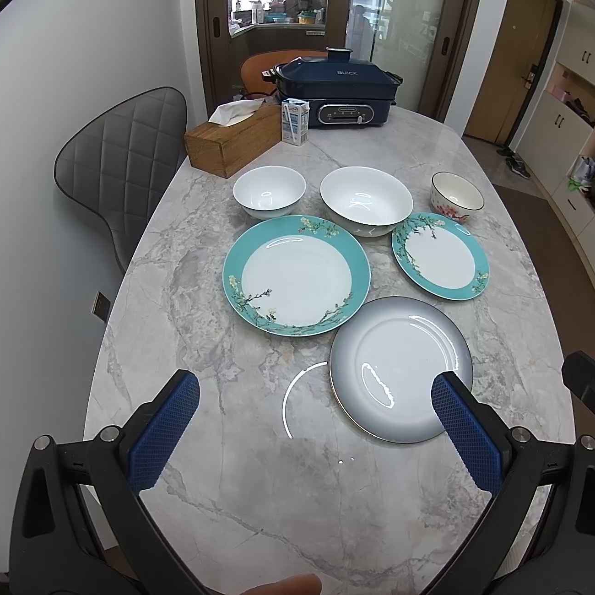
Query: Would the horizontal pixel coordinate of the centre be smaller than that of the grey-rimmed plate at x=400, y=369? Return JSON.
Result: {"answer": "yes"}
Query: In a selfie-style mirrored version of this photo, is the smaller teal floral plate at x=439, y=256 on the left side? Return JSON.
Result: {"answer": "yes"}
